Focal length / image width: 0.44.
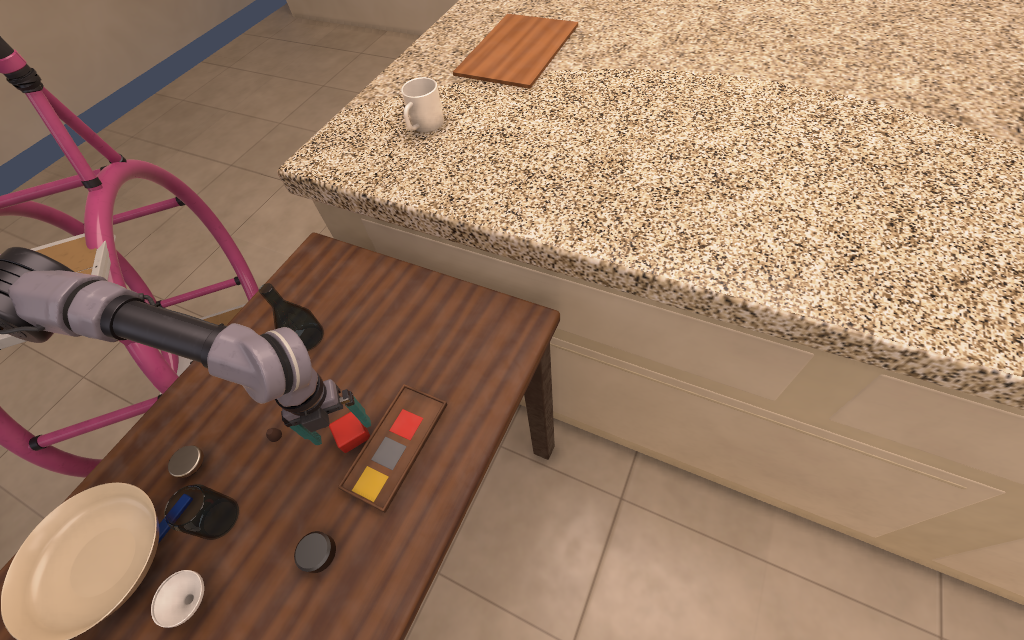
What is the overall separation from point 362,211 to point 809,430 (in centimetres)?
116.8

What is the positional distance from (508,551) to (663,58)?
153.1 cm

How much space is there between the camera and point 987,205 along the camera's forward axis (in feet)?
2.95

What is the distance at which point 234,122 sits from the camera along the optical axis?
3.10 metres

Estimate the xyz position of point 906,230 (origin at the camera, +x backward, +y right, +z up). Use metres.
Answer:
(-0.884, 0.736, 0.167)

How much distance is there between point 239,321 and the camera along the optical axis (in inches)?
42.78

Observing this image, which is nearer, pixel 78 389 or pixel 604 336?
pixel 604 336

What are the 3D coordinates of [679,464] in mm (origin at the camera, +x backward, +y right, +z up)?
(-1575, 557, -481)

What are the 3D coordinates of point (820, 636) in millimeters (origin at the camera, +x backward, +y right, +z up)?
(-1320, 860, -882)

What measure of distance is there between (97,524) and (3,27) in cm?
381.5

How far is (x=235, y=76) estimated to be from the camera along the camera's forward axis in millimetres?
3455

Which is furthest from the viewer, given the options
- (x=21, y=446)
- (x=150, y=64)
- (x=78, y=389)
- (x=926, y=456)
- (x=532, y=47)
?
(x=150, y=64)

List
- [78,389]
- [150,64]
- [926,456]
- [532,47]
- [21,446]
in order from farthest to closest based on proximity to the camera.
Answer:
[150,64] > [78,389] > [532,47] > [21,446] > [926,456]

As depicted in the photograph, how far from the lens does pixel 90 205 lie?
3.403 feet

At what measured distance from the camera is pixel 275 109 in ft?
10.33

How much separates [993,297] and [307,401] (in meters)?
1.12

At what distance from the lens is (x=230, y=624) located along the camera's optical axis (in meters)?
0.74

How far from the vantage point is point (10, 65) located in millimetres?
903

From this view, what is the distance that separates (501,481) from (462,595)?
1.183 feet

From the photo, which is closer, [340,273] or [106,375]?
[340,273]

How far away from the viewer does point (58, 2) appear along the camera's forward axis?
10.077 ft

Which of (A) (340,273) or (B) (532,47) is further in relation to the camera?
(B) (532,47)

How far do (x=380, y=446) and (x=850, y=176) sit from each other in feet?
3.56
